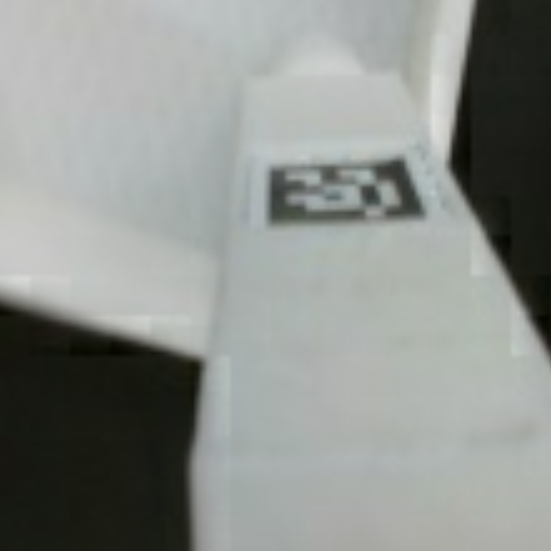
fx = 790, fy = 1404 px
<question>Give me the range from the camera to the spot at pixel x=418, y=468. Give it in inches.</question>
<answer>2.5 in</answer>
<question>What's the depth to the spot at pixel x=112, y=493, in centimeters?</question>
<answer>21.0 cm</answer>
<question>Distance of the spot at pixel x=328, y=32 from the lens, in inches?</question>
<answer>7.5 in</answer>
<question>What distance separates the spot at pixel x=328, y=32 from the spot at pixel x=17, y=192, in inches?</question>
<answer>3.1 in</answer>
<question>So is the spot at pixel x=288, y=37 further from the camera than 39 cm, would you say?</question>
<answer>nope</answer>
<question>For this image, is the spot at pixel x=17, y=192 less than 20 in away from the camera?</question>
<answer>yep</answer>
